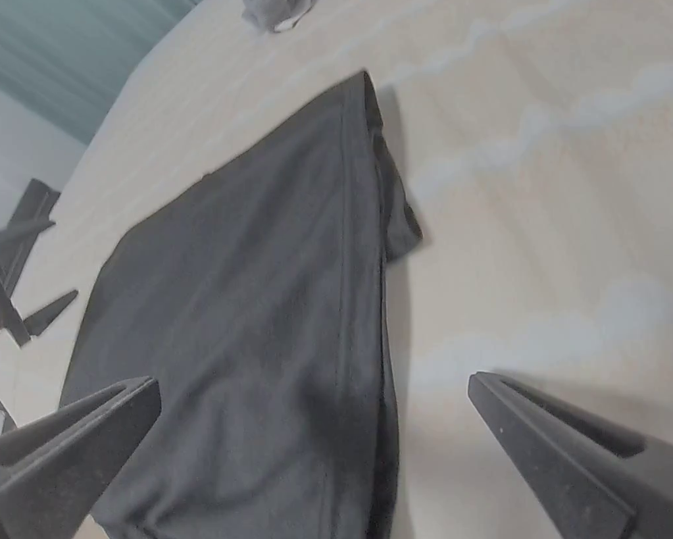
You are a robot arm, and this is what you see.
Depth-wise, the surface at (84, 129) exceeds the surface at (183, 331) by 1.773 m.
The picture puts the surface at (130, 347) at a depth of 0.215 m.
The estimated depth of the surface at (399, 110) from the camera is 0.169 m.
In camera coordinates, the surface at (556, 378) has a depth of 0.093 m.
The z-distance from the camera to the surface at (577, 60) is 0.117 m.
